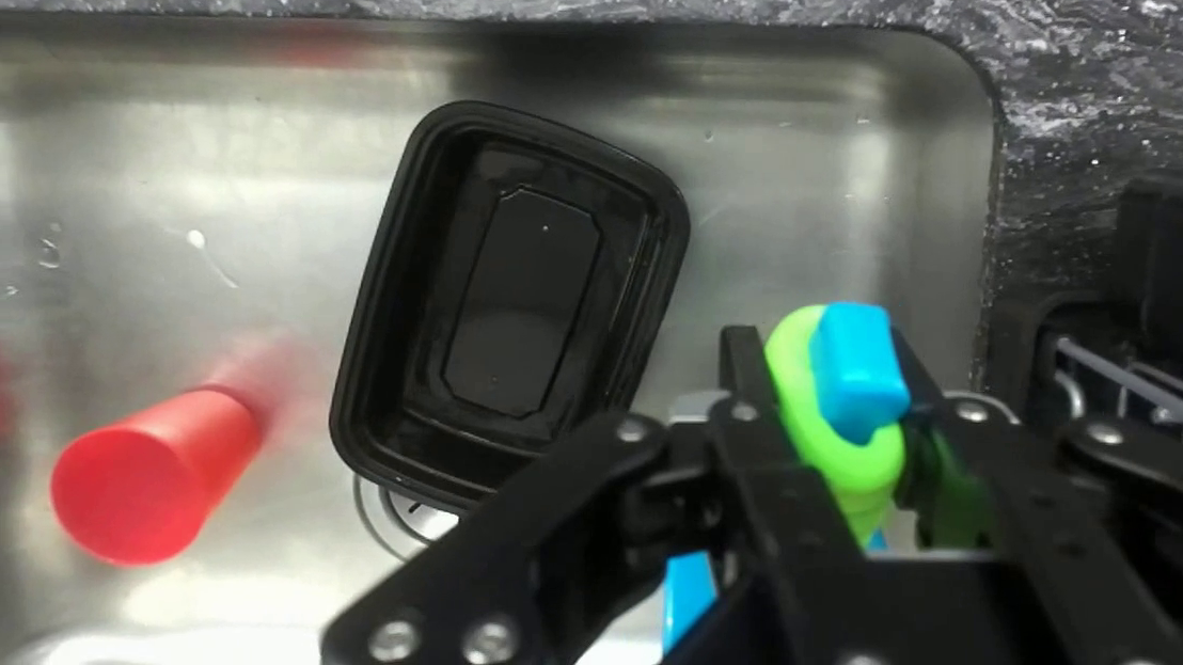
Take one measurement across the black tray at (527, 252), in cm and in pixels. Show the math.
Physical size ≈ 15.7 cm
Edges: (366, 271), (644, 363)
Size in the image = √((644 − 366)² + (363 − 271)²) = 293 px
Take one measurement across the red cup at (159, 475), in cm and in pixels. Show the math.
Physical size ≈ 7.5 cm
Edges: (134, 414), (188, 544)
Size in the image = √((188 − 134)² + (544 − 414)²) = 141 px
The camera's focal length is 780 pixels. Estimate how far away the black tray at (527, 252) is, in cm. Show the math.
Distance from the camera = focal length × physical size / size in the image = 780 × 15.7 / 293 = 41.8 cm
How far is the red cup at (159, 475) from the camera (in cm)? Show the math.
Distance from the camera = focal length × physical size / size in the image = 780 × 7.5 / 141 = 41.5 cm
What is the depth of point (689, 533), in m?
0.12
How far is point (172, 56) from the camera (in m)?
0.40
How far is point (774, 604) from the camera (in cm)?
7.9
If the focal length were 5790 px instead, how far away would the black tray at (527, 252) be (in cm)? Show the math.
Distance from the camera = focal length × physical size / size in the image = 5790 × 15.7 / 293 = 310.2 cm
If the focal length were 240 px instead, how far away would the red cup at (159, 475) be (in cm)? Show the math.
Distance from the camera = focal length × physical size / size in the image = 240 × 7.5 / 141 = 12.8 cm
